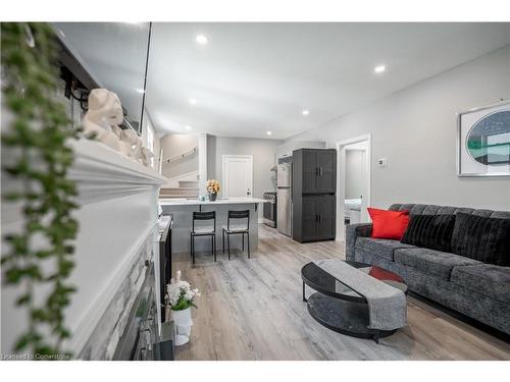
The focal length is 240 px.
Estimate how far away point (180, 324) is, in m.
1.878
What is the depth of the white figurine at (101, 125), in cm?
67.8
